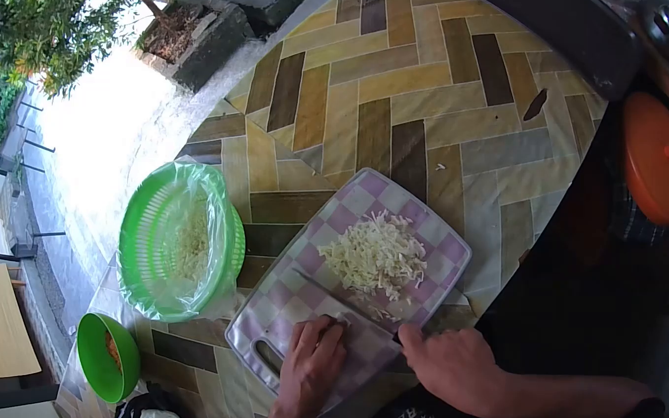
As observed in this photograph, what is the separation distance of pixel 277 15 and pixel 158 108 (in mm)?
1190

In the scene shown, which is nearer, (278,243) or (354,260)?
(354,260)

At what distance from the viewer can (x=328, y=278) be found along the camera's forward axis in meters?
0.423

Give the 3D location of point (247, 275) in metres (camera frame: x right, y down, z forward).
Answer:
(-0.141, 0.106, 0.468)

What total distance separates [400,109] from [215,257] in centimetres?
35.4

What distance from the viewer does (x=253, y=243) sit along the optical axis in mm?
475

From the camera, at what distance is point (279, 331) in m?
0.422

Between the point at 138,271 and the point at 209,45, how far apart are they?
195.0 cm

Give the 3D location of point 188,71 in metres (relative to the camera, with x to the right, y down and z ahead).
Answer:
(-1.034, -0.977, 1.818)

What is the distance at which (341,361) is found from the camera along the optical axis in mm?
375

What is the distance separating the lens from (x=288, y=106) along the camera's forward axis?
1.702 ft

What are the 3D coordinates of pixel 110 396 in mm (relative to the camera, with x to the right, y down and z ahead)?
(-488, 394, 422)

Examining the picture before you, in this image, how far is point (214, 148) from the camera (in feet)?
1.758

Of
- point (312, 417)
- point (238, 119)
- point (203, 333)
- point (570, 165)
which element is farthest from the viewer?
point (238, 119)

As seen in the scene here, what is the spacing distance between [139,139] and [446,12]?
8.032 feet

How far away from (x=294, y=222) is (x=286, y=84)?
0.264m

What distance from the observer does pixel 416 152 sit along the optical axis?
44.5 cm

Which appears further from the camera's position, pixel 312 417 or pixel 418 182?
pixel 418 182

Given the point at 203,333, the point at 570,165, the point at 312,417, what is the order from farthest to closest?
the point at 203,333
the point at 570,165
the point at 312,417

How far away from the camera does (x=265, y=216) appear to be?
482 millimetres

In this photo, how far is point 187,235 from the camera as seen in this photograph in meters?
0.478

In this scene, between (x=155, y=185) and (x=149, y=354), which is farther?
(x=149, y=354)

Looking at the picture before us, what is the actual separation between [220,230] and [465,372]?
0.325 m
